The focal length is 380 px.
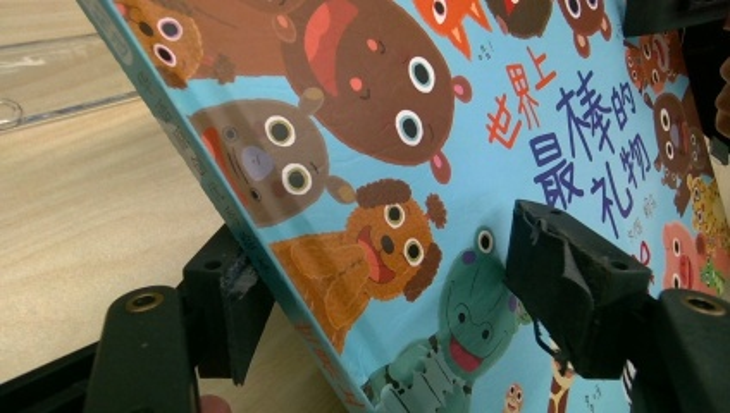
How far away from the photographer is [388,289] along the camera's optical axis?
0.082 metres

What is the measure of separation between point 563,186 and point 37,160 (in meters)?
0.206

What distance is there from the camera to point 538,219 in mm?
87

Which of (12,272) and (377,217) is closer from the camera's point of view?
(377,217)

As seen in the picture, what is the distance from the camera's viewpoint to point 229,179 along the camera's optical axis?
0.216ft

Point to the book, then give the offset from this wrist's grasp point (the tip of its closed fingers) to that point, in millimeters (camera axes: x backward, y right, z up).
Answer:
(388, 129), offset (27, -4, 25)

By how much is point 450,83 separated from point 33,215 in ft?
0.507

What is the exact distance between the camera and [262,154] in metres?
0.070

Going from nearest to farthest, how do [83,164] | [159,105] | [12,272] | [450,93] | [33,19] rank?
[159,105] → [450,93] → [12,272] → [83,164] → [33,19]

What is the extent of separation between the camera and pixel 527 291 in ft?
0.295

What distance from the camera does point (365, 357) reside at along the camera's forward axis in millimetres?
77

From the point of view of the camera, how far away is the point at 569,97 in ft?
0.490

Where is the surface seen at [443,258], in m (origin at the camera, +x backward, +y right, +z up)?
(-0.092, 0.019, -0.013)

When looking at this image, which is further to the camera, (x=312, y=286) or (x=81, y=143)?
(x=81, y=143)

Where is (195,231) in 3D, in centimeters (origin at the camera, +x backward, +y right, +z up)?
(-15.6, -7.1, -1.0)

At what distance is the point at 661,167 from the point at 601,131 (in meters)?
0.065

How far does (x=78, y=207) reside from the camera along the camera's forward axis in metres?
0.144
